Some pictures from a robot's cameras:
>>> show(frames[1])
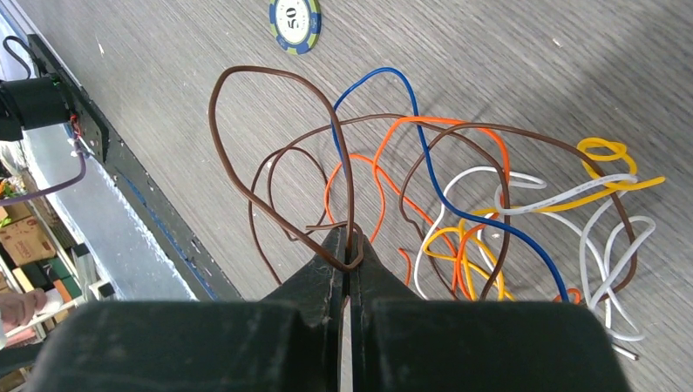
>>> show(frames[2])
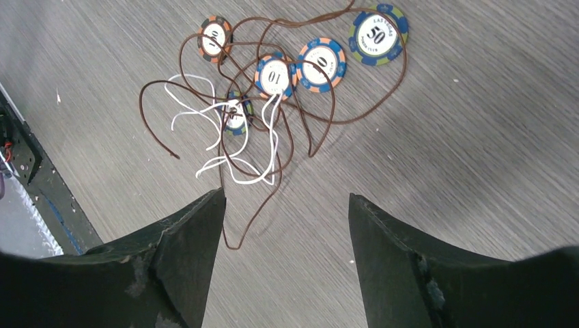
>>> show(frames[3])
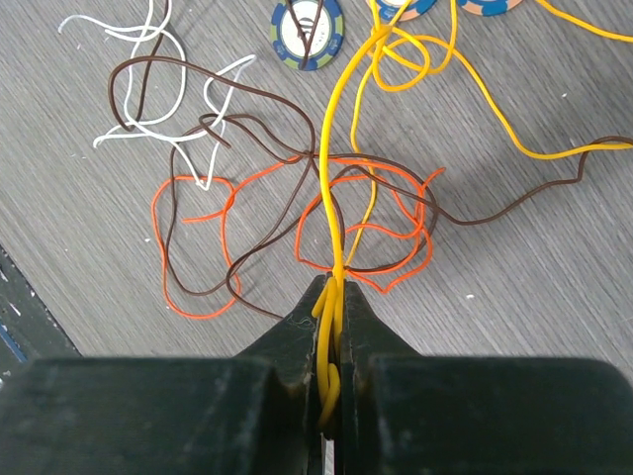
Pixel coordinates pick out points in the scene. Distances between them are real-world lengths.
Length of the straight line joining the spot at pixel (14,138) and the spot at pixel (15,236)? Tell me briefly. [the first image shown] Somewhere around 373.2 centimetres.
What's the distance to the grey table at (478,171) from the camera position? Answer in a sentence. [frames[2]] The grey table at (478,171) sits about 18.9 centimetres away.
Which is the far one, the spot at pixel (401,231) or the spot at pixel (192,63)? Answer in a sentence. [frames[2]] The spot at pixel (192,63) sits farther back.
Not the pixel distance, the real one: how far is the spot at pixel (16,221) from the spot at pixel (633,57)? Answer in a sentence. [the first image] I'd say 437.9 centimetres.
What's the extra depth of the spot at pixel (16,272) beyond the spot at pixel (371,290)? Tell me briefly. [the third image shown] Something like 11.0 centimetres.
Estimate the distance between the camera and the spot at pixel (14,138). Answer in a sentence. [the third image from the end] I'd estimate 48.6 centimetres.
